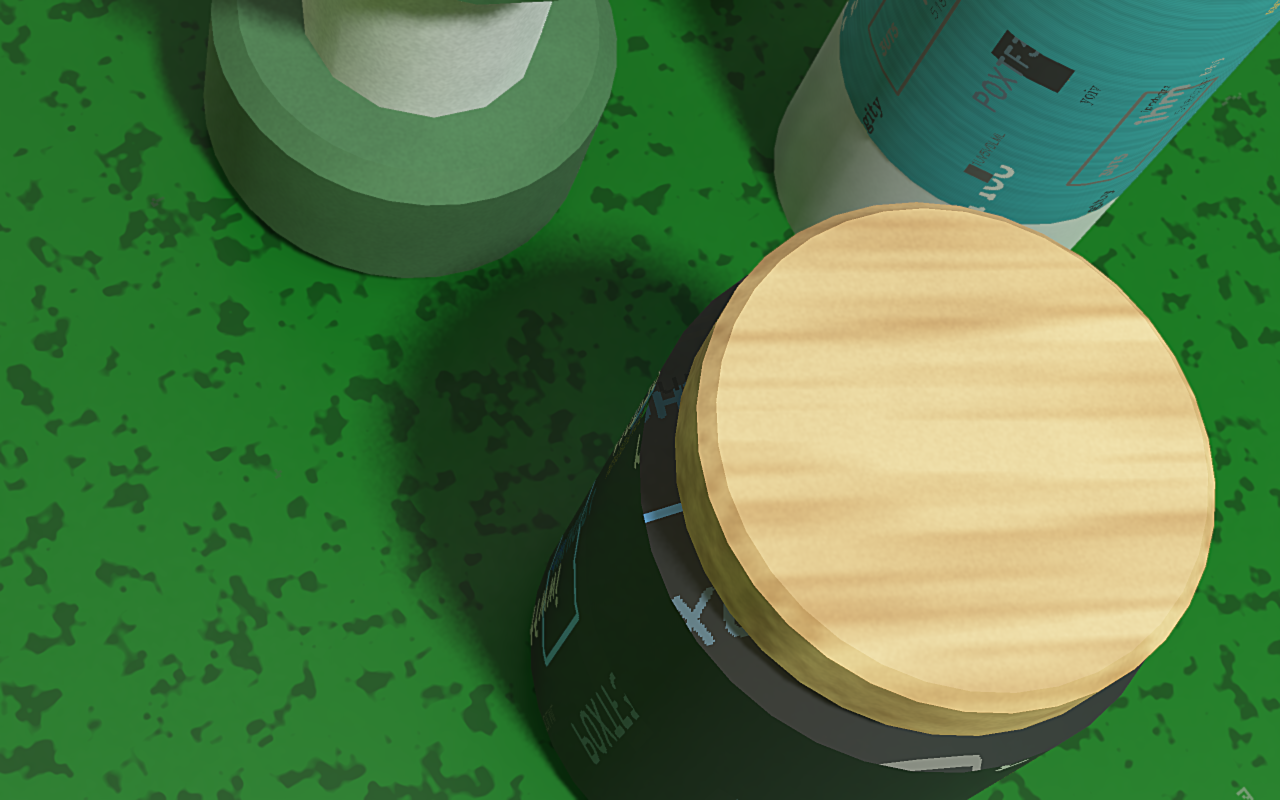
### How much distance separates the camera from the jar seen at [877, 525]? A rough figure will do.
~26 cm

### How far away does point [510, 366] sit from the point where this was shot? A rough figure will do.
~37 cm

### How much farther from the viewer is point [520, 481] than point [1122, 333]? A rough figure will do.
~8 cm

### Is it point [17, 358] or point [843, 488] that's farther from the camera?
point [17, 358]

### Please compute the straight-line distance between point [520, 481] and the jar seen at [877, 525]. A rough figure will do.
~12 cm

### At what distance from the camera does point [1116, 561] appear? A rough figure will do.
~26 cm

